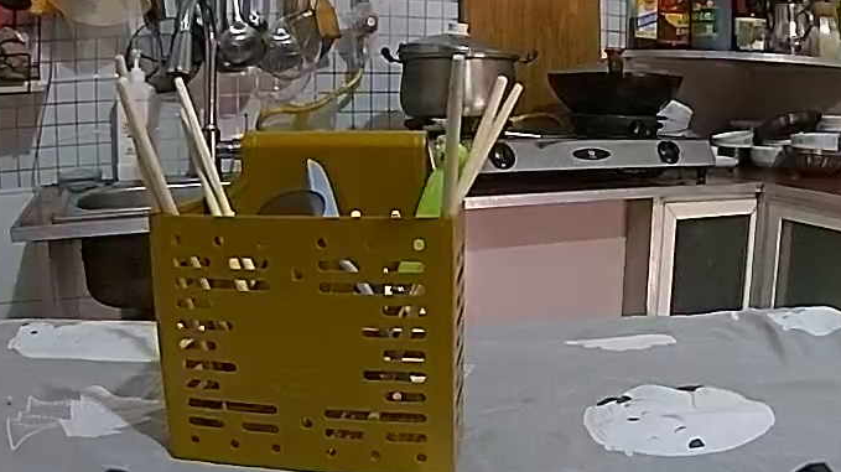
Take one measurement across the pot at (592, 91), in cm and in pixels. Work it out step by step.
Actual span ≈ 30.0 cm
Edge pixels: (549, 83), (680, 83)
Span in the image = 680 - 549 = 131 px
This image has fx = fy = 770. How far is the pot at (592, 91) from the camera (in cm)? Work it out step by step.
Depth = focal length × actual span / span in the image = 770 × 30.0 / 131 = 176.3 cm
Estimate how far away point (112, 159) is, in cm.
156.4
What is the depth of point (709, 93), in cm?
219.2
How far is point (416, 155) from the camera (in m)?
0.411
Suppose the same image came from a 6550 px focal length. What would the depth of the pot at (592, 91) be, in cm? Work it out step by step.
Depth = focal length × actual span / span in the image = 6550 × 30.0 / 131 = 1500.0 cm
